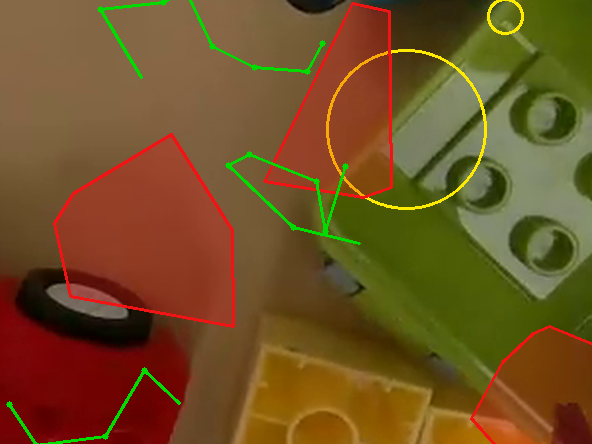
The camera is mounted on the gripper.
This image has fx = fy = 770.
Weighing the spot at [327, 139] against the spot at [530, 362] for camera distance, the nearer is the spot at [530, 362].
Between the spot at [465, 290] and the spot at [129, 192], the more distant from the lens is the spot at [129, 192].
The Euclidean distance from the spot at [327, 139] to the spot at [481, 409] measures 2.3 inches.
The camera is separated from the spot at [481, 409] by 5.8 inches.
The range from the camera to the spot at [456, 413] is 5.8 inches.
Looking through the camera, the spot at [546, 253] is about 5.6 inches away.
